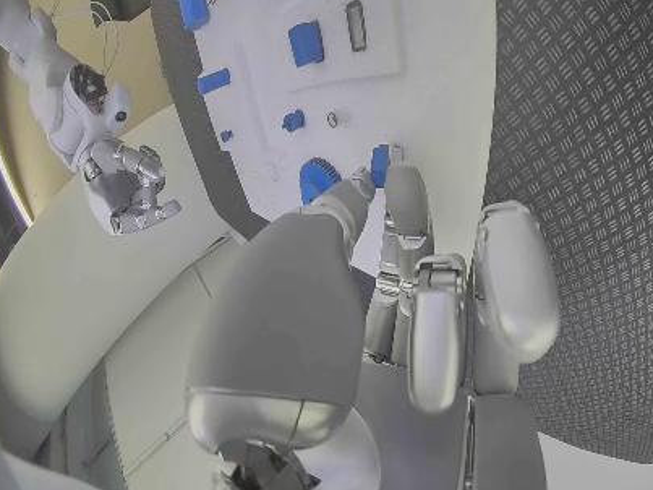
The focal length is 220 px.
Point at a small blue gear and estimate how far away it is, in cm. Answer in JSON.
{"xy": [316, 176], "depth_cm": 19.6}
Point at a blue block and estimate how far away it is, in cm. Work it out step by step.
Pixel: (307, 38)
Opposite edges: (302, 25), (311, 61)
Apparent span = sqrt((311 - 302)^2 + (61 - 25)^2) = 37 px
Physical span ≈ 2.0 cm
Depth = focal length * physical span / apparent span = 220 * 2.0 / 37 = 11.9 cm
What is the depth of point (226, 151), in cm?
32.6
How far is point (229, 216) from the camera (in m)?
0.49
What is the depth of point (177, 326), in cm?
112.5
